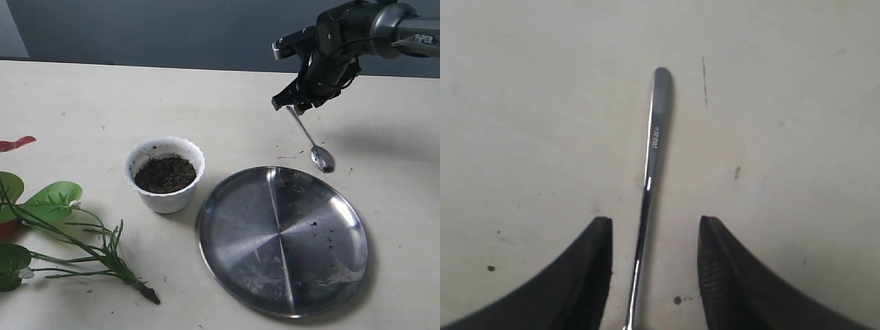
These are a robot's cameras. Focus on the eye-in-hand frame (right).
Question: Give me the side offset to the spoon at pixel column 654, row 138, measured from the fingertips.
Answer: 0.1 centimeters to the left

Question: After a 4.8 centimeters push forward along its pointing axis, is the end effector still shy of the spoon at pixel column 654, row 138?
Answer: yes

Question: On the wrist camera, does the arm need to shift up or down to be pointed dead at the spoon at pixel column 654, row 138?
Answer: up

